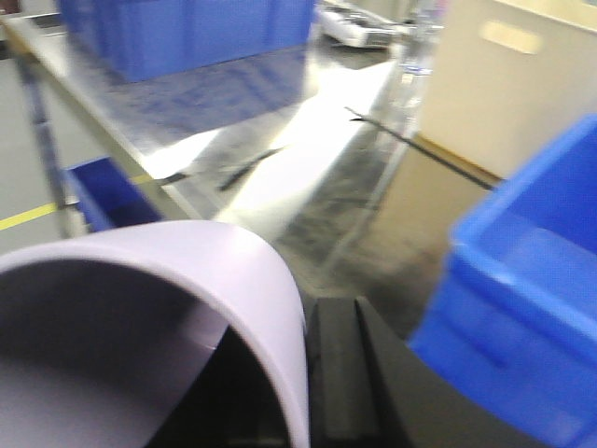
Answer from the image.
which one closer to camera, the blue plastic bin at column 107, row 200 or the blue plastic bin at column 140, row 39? The blue plastic bin at column 140, row 39.
